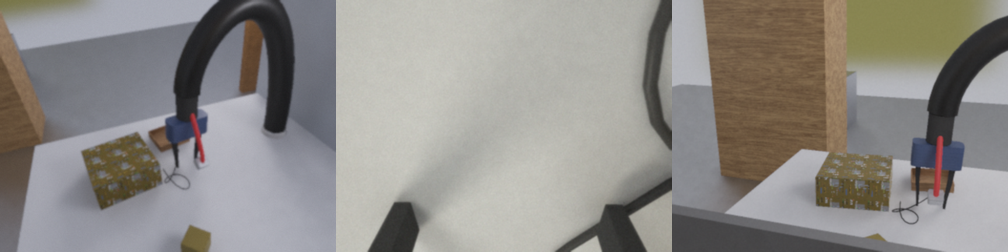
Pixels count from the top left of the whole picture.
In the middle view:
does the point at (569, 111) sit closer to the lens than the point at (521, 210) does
Yes
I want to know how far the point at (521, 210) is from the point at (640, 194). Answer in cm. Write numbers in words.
Four centimetres
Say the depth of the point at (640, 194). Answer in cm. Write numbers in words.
Nine centimetres
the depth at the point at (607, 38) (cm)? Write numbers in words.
Six centimetres
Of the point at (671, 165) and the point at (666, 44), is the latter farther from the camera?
No
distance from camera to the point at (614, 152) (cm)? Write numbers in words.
Eight centimetres
